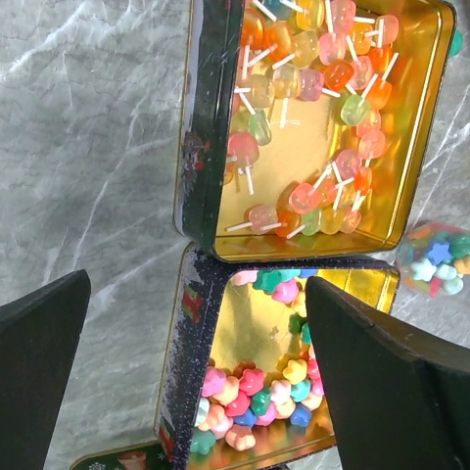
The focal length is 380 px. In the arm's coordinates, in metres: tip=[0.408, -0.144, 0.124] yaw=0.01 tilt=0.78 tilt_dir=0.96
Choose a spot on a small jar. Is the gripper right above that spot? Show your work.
Small jar: at (446, 261)
Going straight down, the gripper lands at: (116, 224)
Error right in the picture ≈ 0.287 m
Error up in the picture ≈ -0.055 m
Picture right, in the arm's axes = (cos(yaw), sin(yaw)) = (cos(0.01), sin(0.01)) = (1.000, 0.010)
Picture up, in the arm's axes = (-sin(yaw), cos(yaw)) = (-0.010, 1.000)
Move = error right · picture right + error up · picture up = 0.287 · (1.000, 0.010) + (-0.055) · (-0.010, 1.000) = (0.288, -0.052) m
New position = tip + move = (0.408, -0.144) + (0.288, -0.052) = (0.696, -0.196) m
Length of the move = √(0.288² + (-0.052)²) = 0.293 m
Lined up (within 0.02 m)? 0.293 ≥ 0.02, so no
